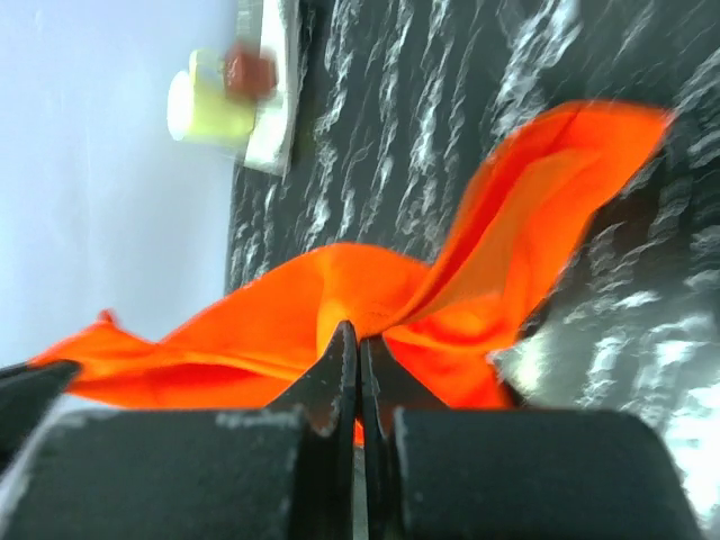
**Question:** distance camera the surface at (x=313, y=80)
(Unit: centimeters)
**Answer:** 62.7

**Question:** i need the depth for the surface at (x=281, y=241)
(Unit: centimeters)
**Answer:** 69.6

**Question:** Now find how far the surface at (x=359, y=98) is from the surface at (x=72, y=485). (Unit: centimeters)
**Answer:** 59.1

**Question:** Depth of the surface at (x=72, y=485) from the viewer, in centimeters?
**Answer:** 3.1

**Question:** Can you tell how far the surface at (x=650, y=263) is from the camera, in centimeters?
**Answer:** 36.5

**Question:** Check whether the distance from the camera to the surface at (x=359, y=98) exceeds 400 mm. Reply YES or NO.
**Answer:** YES

